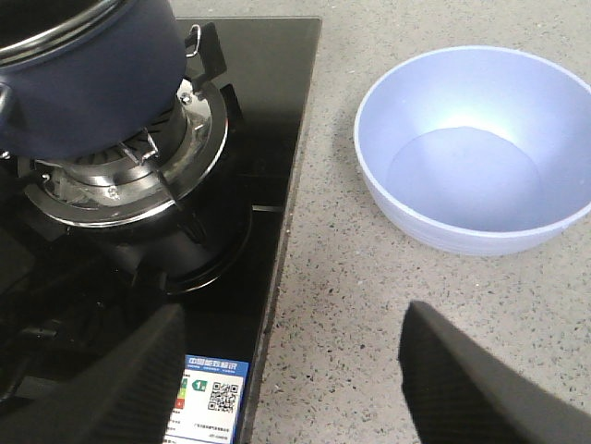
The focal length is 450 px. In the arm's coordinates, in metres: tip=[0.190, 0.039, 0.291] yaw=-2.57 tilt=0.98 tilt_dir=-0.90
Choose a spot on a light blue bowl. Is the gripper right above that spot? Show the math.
Light blue bowl: pixel (473, 134)
Spot straight below the gripper: (352, 439)
Offset right in the picture ≈ 0.113 m
Offset up in the picture ≈ 0.200 m
Picture right, in the arm's axes = (cos(yaw), sin(yaw)) = (cos(-2.57), sin(-2.57)) = (-0.841, -0.541)
Picture up, in the arm's axes = (-sin(yaw), cos(yaw)) = (0.541, -0.841)
Move = offset right · picture right + offset up · picture up = 0.113 · (-0.841, -0.541) + 0.200 · (0.541, -0.841) = (0.013, -0.229) m
Goal = tip + move = (0.190, 0.039) + (0.013, -0.229) = (0.203, -0.190) m
Length of the move = √(0.013² + (-0.229)²) = 0.229 m
Lined up (within 0.02 m)? 0.229 ≥ 0.02, so no
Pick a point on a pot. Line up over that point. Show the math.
Pot: pixel (93, 68)
Spot straight below the gripper: (352, 439)
Offset right in the picture ≈ -0.119 m
Offset up in the picture ≈ 0.179 m
Picture right, in the arm's axes = (cos(yaw), sin(yaw)) = (cos(-2.57), sin(-2.57)) = (-0.841, -0.541)
Picture up, in the arm's axes = (-sin(yaw), cos(yaw)) = (0.541, -0.841)
Move = offset right · picture right + offset up · picture up = -0.119 · (-0.841, -0.541) + 0.179 · (0.541, -0.841) = (0.197, -0.086) m
Goal = tip + move = (0.190, 0.039) + (0.197, -0.086) = (0.387, -0.047) m
Length of the move = √(0.197² + (-0.086)²) = 0.215 m
Lined up before moving (within 0.02 m)? 0.215 ≥ 0.02, so no
